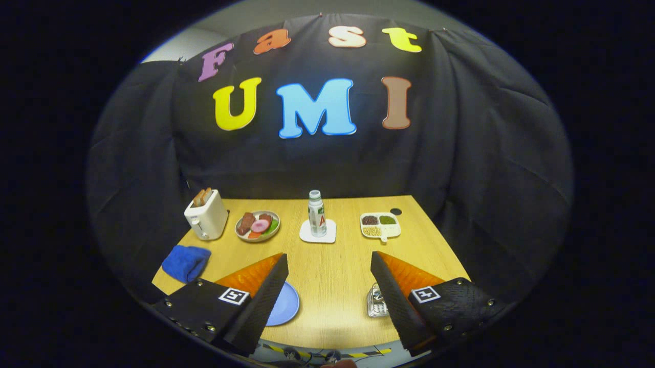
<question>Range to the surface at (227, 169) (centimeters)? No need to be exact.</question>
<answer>About 85 centimeters.</answer>
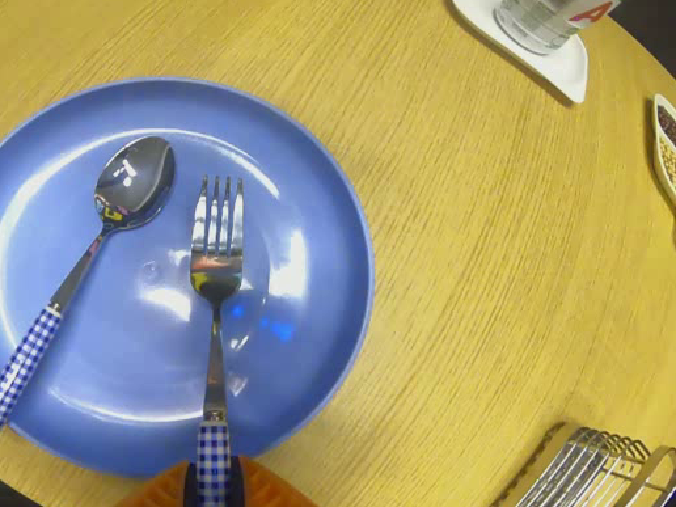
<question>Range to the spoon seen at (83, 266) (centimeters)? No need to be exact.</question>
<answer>About 17 centimeters.</answer>
